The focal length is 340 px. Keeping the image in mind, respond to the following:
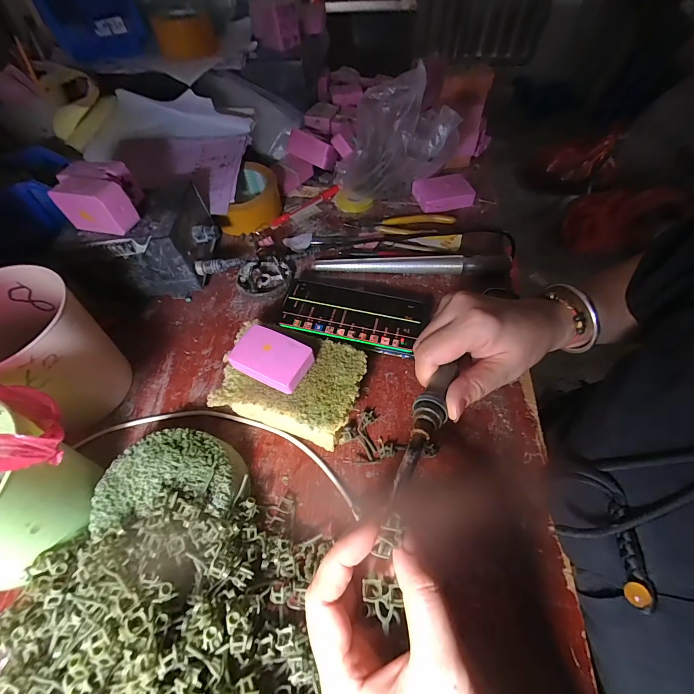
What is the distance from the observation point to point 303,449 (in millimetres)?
318

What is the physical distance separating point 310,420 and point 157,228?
0.877ft

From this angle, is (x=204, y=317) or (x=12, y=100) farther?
(x=12, y=100)

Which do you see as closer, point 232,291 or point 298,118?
point 232,291

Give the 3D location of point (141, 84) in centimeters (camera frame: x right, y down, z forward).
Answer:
(-29.3, -37.4, 49.0)

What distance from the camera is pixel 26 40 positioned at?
51.5cm

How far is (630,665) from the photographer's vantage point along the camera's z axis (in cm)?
16.7

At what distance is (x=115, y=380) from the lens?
34.5 centimetres

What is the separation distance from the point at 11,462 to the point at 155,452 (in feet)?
0.307

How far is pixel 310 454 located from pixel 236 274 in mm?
259

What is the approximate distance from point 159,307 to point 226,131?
314mm

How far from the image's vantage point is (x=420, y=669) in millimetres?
154

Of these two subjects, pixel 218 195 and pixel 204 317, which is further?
pixel 218 195

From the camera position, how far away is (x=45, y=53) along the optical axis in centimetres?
52.5

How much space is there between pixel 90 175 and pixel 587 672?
23.48 inches

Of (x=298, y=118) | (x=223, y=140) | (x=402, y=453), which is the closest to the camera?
(x=402, y=453)

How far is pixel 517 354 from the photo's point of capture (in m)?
0.247

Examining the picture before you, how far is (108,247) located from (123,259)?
18 millimetres

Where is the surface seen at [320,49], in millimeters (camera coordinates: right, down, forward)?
(-49, -542, 628)

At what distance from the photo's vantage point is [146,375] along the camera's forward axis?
14.65 inches

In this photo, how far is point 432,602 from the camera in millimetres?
165

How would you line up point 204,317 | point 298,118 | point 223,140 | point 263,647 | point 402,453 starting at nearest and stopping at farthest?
point 263,647 → point 402,453 → point 204,317 → point 223,140 → point 298,118

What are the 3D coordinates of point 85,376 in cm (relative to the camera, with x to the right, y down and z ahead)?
(-23.4, 2.6, 30.8)
